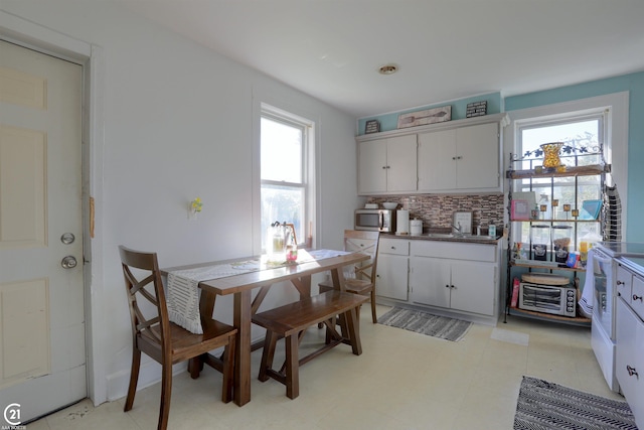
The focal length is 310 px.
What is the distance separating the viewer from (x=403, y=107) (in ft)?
12.9

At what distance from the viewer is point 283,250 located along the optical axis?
2662 mm

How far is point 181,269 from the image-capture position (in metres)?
2.19

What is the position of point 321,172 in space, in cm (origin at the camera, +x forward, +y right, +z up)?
(371, -1, 51)

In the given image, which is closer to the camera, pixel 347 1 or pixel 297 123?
pixel 347 1

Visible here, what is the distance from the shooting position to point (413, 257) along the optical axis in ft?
12.0

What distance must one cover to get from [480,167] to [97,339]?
375 cm

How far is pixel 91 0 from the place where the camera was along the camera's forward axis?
6.18 ft

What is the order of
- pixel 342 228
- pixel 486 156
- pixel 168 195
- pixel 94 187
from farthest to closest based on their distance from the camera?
pixel 342 228 > pixel 486 156 > pixel 168 195 > pixel 94 187

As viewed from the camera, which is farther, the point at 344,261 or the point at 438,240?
the point at 438,240

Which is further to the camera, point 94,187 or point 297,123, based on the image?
point 297,123

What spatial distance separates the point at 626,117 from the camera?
2.96 metres

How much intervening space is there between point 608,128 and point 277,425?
399 centimetres

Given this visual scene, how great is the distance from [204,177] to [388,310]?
259cm

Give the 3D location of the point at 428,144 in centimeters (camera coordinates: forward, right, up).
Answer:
(379, 130, 86)

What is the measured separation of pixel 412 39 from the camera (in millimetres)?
2369

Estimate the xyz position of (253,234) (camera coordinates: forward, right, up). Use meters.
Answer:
(2.87, -0.64, -0.18)

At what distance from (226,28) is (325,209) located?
2.14 meters

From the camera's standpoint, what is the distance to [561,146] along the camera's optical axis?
3.20 m

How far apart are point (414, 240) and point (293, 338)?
6.94 ft

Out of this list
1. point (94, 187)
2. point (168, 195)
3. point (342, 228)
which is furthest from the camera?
point (342, 228)

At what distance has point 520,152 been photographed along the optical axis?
361cm

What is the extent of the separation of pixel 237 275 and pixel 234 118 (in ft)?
4.68
